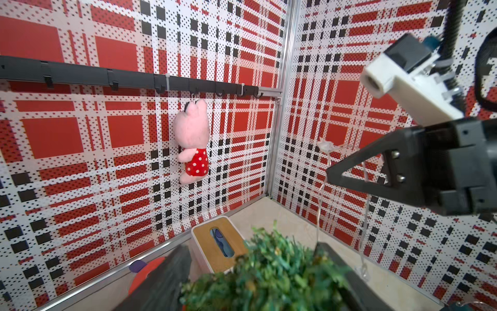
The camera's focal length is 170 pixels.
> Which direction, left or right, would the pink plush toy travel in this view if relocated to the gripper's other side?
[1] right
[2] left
[1]
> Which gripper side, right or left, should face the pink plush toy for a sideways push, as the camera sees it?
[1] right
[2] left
[2]
